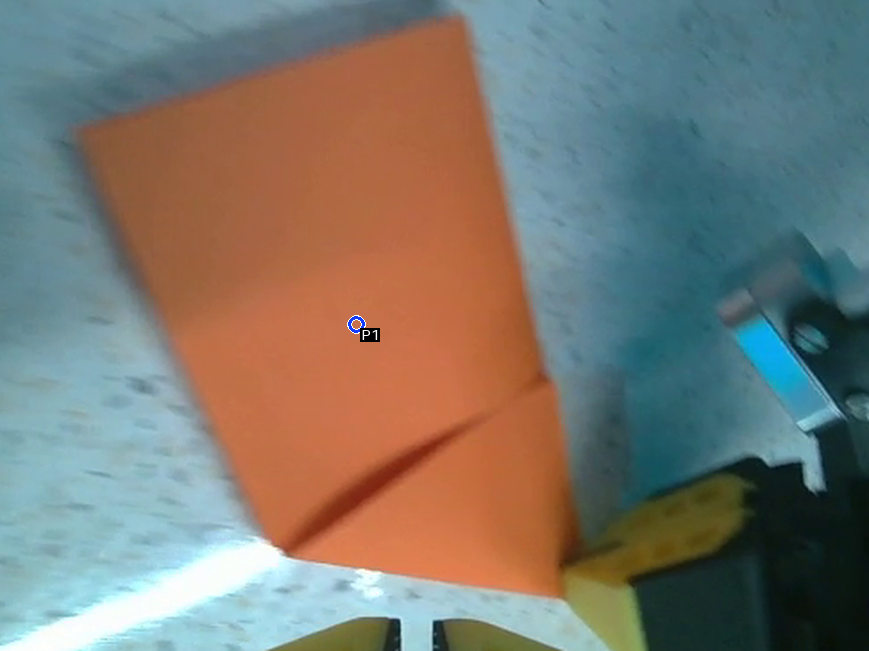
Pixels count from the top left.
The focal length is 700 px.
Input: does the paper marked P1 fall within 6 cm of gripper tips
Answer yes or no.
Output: no
